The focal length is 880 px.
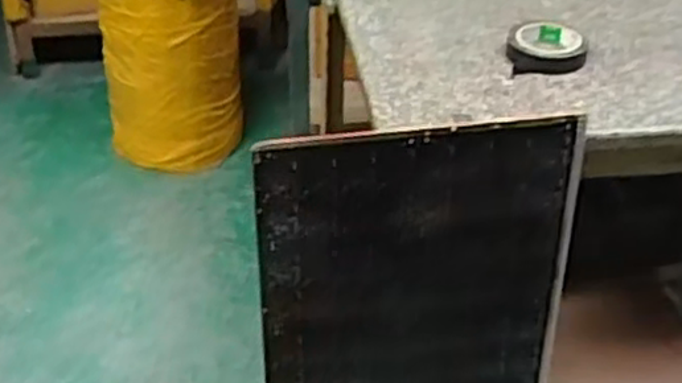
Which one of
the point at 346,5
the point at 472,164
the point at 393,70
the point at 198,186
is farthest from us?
the point at 198,186

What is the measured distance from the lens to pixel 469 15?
2.750 feet

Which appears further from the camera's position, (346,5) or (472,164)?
(346,5)

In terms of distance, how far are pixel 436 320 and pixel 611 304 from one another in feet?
1.08

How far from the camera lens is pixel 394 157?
2.159 feet

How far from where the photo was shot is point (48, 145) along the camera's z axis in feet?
4.78

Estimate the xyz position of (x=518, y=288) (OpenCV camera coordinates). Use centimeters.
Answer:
(14.0, 7.6, 75.7)

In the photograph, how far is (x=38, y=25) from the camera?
154.8 centimetres

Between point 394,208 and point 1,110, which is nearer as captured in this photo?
point 394,208

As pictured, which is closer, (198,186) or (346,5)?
(346,5)

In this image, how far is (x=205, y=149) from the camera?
1.43 metres

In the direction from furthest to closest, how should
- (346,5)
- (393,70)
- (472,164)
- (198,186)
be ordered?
(198,186), (346,5), (393,70), (472,164)

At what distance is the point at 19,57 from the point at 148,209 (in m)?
0.50

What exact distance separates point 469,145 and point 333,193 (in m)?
0.10

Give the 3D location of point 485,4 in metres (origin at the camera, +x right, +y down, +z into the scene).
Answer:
(0.135, -0.180, 0.855)

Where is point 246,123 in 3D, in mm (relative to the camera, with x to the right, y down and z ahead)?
(-169, -121, 1534)

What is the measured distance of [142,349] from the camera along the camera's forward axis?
3.762ft

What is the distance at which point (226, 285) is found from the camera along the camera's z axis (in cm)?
123.7

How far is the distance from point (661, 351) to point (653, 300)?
2.70 inches

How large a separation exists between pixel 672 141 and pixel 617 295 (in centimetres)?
35.6

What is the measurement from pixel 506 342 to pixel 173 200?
724 mm

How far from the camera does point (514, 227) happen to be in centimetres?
72.0

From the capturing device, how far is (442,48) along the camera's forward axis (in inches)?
30.50
